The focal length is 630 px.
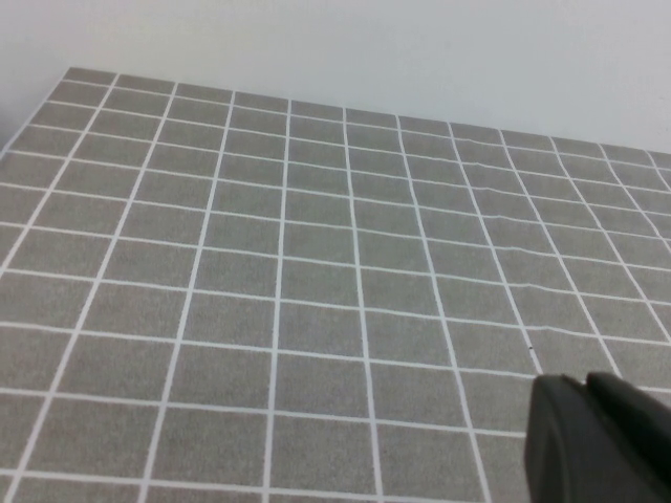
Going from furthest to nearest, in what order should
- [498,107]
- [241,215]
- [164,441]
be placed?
[498,107] → [241,215] → [164,441]

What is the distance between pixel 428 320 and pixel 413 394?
5.5 centimetres

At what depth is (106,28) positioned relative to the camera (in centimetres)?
48.3

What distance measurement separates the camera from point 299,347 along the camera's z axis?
1.058 ft

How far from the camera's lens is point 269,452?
274 mm

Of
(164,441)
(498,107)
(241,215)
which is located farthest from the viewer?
(498,107)

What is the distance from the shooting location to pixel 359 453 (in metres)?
0.282

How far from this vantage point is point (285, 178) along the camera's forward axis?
43.8cm

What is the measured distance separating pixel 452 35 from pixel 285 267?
0.848ft

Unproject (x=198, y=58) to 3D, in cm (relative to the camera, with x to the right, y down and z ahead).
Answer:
(-10.5, -16.0, 50.2)

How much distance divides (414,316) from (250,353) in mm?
98

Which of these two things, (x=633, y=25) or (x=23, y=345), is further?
(x=633, y=25)

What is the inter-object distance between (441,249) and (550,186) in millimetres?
145

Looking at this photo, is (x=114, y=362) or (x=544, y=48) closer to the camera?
(x=114, y=362)

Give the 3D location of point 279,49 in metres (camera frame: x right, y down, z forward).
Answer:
(-0.041, -0.166, 0.502)

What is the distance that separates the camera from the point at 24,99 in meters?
0.515

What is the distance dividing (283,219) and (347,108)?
0.175m

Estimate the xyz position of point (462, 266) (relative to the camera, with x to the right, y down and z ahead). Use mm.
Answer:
(83, 4, 400)

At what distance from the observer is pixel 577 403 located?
96mm

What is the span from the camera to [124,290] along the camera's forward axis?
0.330 m

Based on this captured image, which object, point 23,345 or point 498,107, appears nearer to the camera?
point 23,345

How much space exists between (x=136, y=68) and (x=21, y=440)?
0.336 metres

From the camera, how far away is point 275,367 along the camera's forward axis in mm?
310
